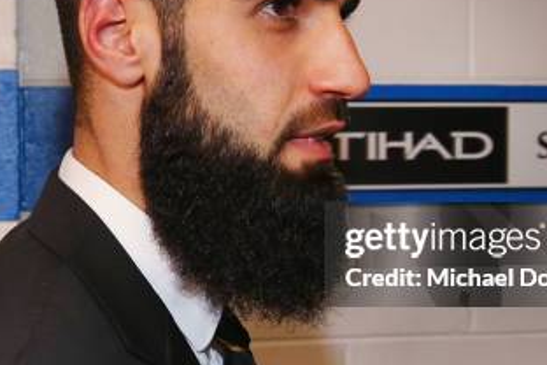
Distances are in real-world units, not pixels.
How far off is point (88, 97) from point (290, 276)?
30 centimetres

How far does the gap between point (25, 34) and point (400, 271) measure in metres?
0.80

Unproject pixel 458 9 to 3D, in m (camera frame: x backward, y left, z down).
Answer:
(-1.64, -0.33, -0.31)

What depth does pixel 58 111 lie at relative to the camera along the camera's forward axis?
1.51 metres

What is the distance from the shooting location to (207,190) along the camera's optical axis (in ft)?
3.02

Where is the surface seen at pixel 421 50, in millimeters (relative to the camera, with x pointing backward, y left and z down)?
(-1632, -266, -239)

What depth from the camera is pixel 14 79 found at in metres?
1.40

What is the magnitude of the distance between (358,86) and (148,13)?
0.22 metres

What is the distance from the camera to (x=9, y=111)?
140 centimetres

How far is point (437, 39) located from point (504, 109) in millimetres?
177

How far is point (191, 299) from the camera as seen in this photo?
94 cm

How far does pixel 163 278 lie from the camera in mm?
922

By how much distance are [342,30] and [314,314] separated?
0.34 metres

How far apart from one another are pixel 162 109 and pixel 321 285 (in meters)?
0.31

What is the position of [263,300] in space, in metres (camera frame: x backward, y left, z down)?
(-1.01, 0.01, 0.13)

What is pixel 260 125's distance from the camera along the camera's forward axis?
36.0 inches

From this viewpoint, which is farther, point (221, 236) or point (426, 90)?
point (426, 90)

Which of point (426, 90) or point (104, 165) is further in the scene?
point (426, 90)

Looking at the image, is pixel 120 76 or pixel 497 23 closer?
pixel 120 76

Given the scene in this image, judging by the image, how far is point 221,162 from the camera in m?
0.92

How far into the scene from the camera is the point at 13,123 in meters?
1.41
